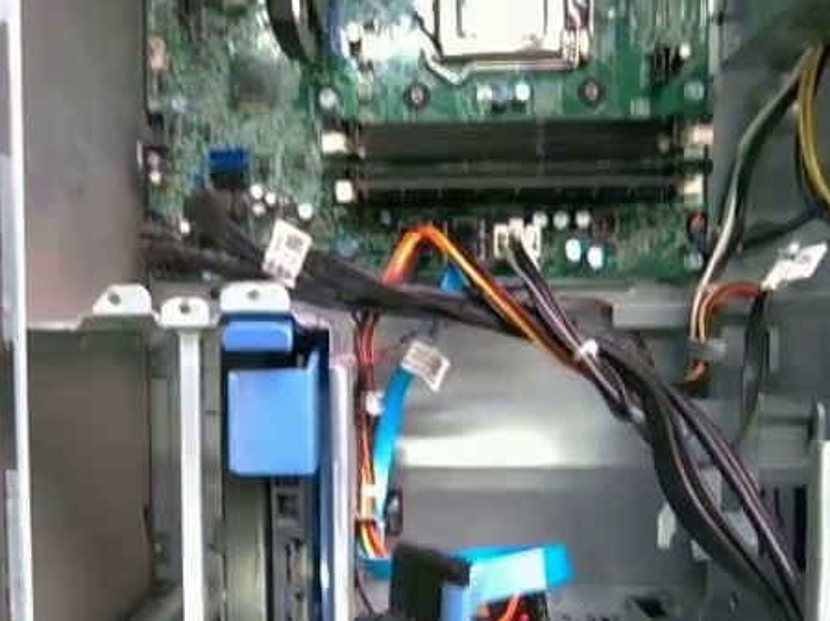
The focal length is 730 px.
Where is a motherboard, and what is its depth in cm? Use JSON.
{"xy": [483, 74], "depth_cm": 31.4}
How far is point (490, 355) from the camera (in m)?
0.337
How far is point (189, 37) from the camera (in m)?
0.321
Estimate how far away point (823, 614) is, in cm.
17.3
